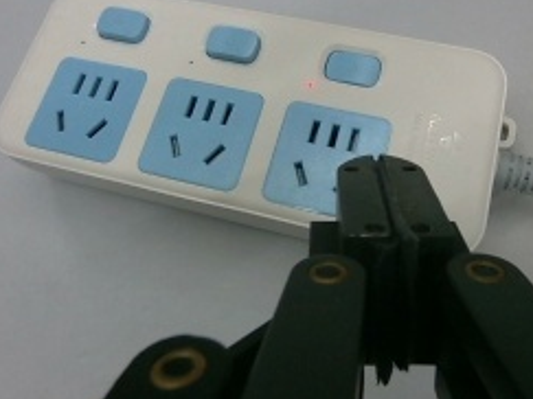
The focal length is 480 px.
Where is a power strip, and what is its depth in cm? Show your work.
Location: (196, 106)
Endpoints: (15, 79), (495, 161)
Span in pixels = sqrt((495 - 15)^2 + (161 - 79)^2) = 487 px
True span ≈ 16.5 cm
Depth = focal length * true span / span in pixels = 480 * 16.5 / 487 = 16.3 cm
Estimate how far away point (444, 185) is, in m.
0.14
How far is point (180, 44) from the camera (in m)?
0.17
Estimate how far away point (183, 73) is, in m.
0.16
